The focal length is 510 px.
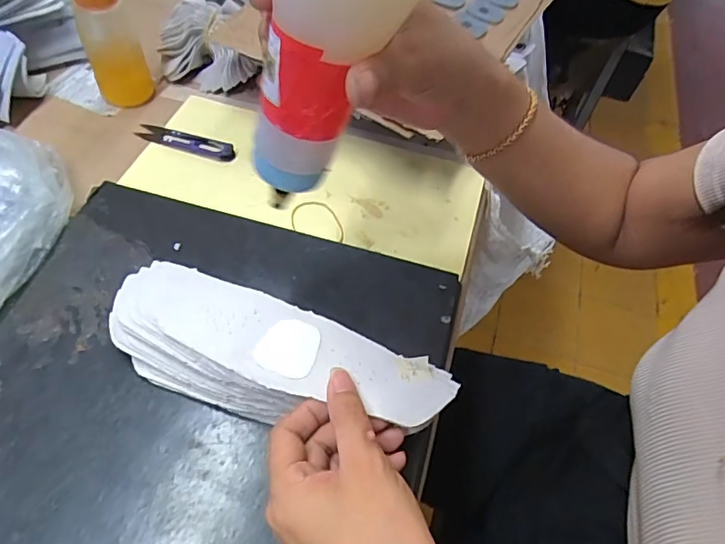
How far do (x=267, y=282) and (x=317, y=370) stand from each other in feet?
0.37

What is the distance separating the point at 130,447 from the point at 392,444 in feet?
0.52

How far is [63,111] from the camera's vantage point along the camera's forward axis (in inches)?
19.76

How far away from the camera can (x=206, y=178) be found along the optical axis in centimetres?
48.9

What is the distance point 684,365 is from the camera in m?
0.27

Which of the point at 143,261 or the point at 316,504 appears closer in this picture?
the point at 316,504

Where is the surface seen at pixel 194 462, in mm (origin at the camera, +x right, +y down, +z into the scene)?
(-101, 115, 308)

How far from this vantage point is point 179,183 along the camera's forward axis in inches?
19.29

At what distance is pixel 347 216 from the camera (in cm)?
45.4

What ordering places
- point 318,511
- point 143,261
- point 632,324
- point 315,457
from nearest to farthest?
point 318,511, point 315,457, point 143,261, point 632,324

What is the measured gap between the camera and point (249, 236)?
15.80 inches

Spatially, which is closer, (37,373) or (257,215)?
(37,373)

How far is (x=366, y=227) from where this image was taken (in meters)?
0.45

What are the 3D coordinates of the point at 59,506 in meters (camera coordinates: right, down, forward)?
(-0.171, 0.133, 0.289)

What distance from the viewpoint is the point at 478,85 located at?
286 millimetres

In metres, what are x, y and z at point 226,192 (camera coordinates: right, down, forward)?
(-0.131, -0.077, 0.494)

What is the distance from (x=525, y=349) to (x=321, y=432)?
3.630 feet

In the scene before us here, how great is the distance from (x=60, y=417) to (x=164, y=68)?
36.9 cm

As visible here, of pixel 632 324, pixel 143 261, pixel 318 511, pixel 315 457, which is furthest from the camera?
pixel 632 324

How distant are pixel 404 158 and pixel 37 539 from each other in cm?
39.7

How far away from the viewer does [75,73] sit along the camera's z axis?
53.6cm

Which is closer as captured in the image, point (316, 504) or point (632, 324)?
point (316, 504)

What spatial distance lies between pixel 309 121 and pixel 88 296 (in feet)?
0.73
